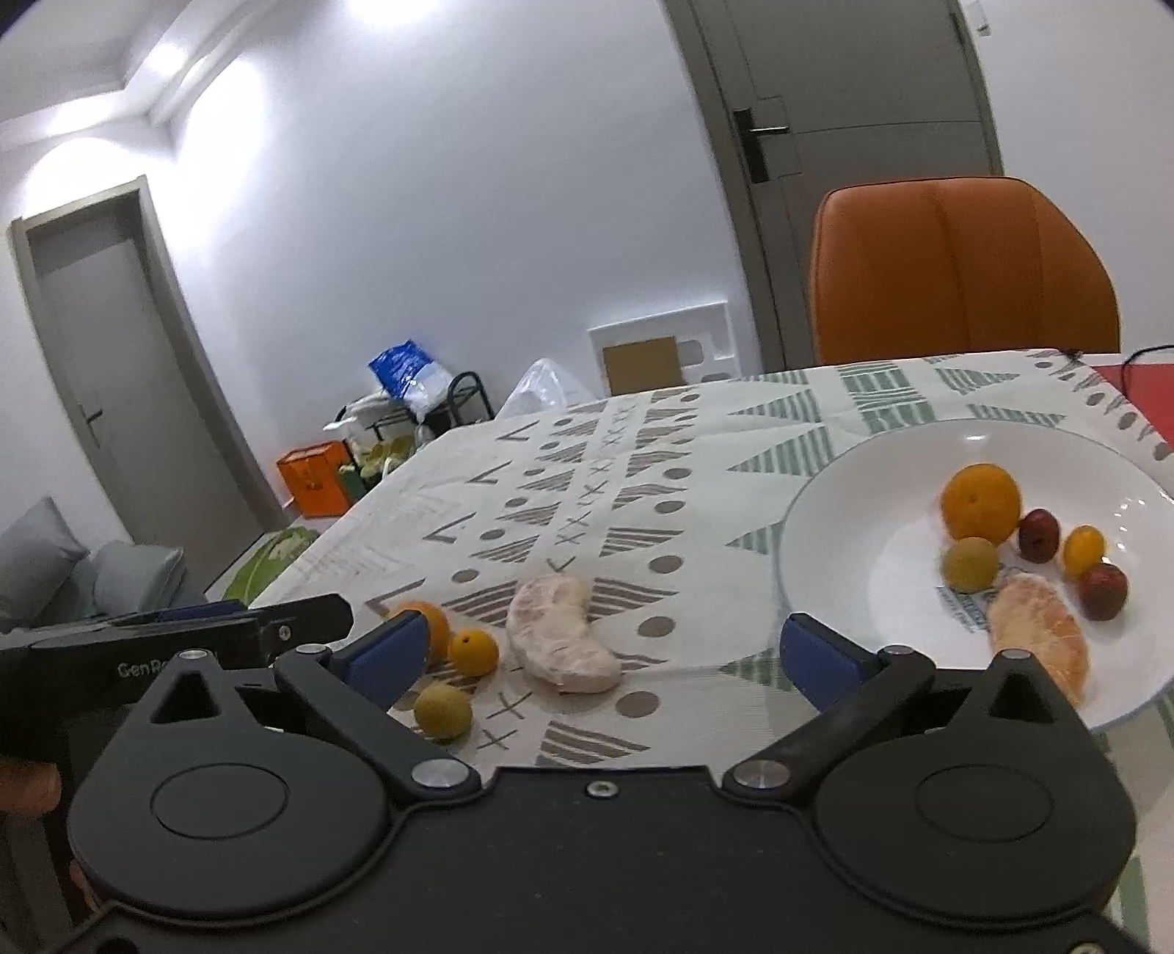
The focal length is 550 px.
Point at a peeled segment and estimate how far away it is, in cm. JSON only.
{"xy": [548, 627], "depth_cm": 26.5}
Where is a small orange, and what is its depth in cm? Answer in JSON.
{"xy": [980, 498], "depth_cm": 21.1}
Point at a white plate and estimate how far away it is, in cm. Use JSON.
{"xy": [862, 541], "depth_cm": 25.0}
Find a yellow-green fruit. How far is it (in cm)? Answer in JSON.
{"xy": [972, 561], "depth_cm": 19.9}
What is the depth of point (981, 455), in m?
0.252
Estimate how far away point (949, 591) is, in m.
0.214
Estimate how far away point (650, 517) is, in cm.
34.2
